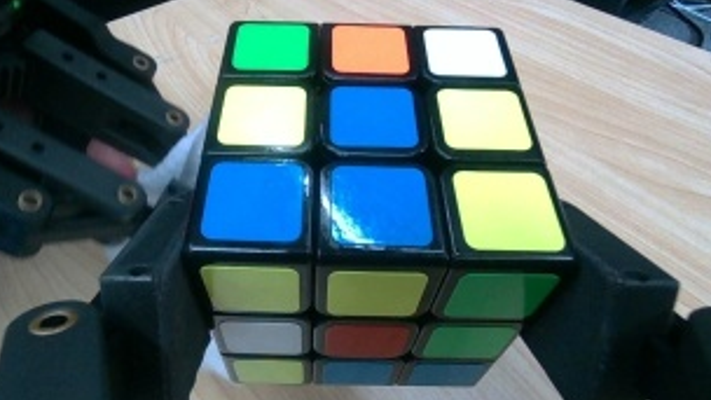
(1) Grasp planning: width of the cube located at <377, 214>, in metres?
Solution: 0.048
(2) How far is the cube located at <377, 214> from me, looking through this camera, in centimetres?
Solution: 6.6
